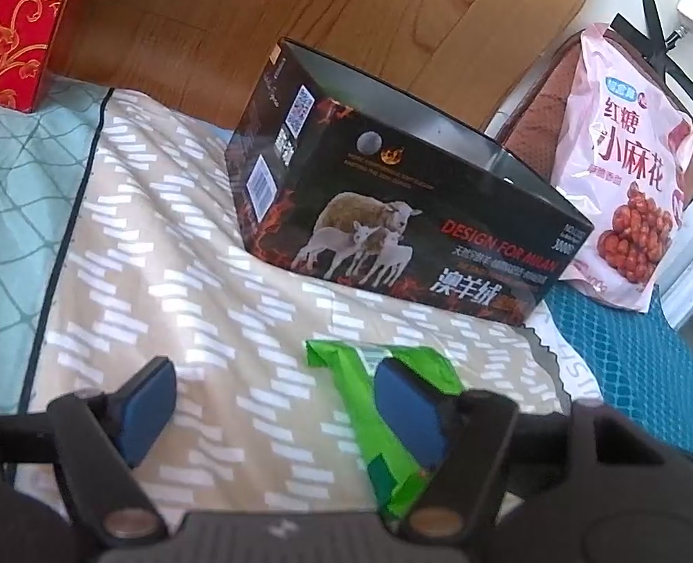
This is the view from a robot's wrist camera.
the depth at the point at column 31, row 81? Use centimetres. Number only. 22.3
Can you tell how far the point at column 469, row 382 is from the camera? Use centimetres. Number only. 24.6
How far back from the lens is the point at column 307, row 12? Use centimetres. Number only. 34.7
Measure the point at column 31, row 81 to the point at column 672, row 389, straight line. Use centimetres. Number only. 54.0
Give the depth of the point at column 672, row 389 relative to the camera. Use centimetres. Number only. 39.5
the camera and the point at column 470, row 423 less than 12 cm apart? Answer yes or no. Yes
